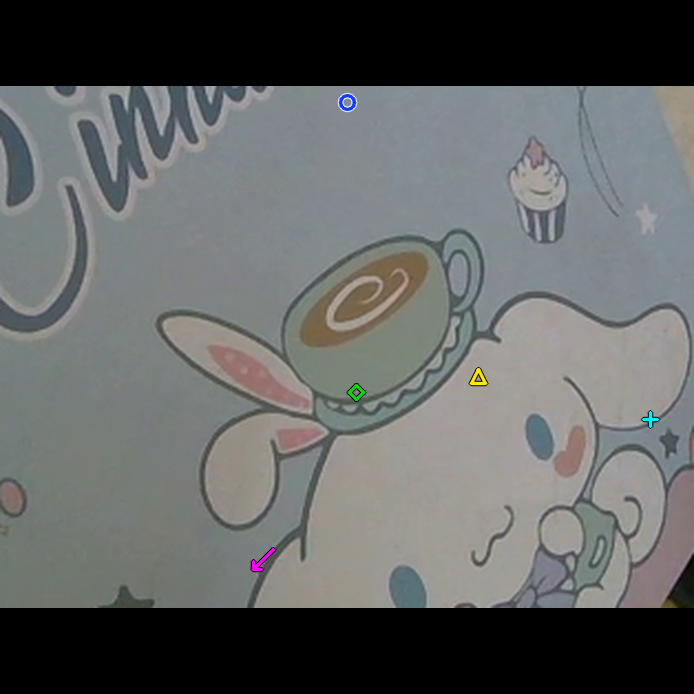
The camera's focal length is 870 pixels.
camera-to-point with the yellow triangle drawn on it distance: 12.7 cm
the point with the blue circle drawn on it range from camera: 11.6 cm
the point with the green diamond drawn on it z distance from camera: 11.4 cm
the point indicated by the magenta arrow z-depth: 10.2 cm
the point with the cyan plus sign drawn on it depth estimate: 15.3 cm
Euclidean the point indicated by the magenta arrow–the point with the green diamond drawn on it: 2.6 cm
